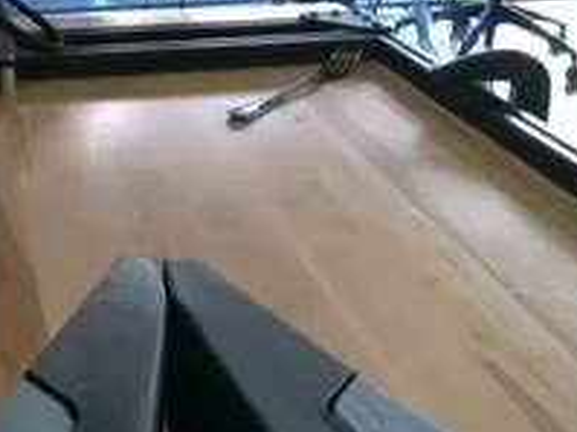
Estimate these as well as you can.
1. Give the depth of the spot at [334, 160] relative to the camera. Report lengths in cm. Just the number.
62.0
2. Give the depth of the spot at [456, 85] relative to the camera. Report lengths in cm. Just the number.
71.5
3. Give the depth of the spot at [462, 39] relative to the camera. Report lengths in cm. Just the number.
354.8
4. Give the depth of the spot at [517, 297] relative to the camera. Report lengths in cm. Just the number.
49.0
